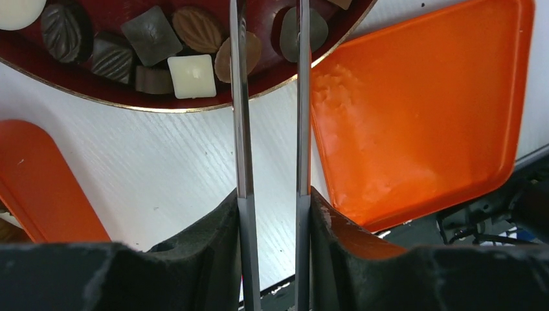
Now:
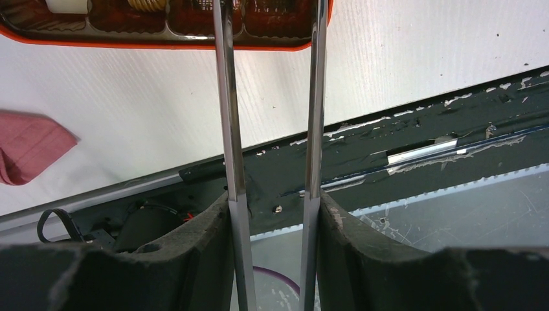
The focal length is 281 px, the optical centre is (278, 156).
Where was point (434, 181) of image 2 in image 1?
out of view
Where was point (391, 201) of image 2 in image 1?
out of view
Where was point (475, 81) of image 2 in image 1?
[286, 276]
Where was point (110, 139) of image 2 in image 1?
out of view
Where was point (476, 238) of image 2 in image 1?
out of view
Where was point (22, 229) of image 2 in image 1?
out of view
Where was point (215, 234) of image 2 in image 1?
on the gripper
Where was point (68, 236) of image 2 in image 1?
out of view
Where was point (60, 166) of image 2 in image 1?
out of view
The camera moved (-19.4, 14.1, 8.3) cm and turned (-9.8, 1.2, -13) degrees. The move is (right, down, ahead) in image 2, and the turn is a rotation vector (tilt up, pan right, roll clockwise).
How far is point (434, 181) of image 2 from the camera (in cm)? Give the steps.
In image 1: out of view, so can't triangulate
Estimated depth ≈ 30.7 cm
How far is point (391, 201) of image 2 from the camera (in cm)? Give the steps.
In image 1: out of view, so can't triangulate
Estimated depth ≈ 32.4 cm
